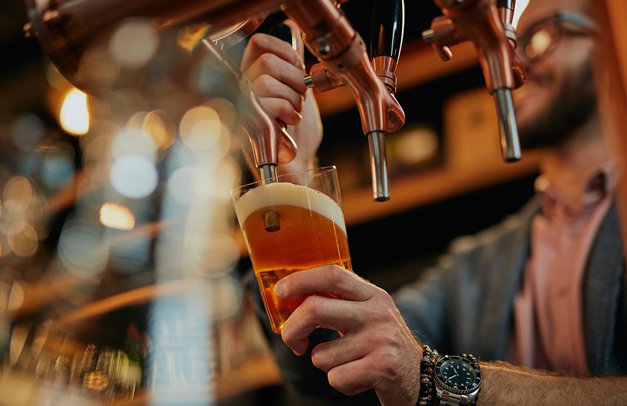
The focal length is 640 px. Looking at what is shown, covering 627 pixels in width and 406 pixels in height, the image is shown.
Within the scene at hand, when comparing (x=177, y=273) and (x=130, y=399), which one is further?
(x=177, y=273)

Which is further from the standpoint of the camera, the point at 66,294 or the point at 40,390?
the point at 66,294

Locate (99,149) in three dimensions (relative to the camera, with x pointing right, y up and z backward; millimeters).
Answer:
(-1029, 259, -3061)

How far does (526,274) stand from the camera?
1.79 metres

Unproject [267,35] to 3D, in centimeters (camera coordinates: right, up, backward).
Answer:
(-6, 21, -80)

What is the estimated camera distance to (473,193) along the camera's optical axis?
203 centimetres

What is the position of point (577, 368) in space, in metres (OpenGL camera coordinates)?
(0.62, -0.39, -1.50)

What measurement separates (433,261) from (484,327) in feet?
1.83

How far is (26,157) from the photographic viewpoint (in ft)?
10.4

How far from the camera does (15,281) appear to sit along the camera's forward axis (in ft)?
9.46

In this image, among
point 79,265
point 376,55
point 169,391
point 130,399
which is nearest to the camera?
point 376,55

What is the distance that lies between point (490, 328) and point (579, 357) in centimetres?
24

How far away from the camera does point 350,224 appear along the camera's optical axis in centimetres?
223

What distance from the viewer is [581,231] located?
5.77 feet

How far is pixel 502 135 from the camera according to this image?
1.77 ft

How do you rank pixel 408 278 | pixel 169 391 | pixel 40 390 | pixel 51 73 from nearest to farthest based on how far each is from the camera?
1. pixel 40 390
2. pixel 169 391
3. pixel 408 278
4. pixel 51 73

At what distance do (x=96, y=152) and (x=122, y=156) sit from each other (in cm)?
23

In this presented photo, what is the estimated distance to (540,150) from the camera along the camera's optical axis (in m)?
1.84

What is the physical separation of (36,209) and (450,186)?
2025 mm

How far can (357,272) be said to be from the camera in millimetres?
2270

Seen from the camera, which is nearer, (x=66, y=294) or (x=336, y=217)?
(x=336, y=217)

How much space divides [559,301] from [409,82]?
90cm

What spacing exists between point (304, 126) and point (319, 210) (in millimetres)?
422
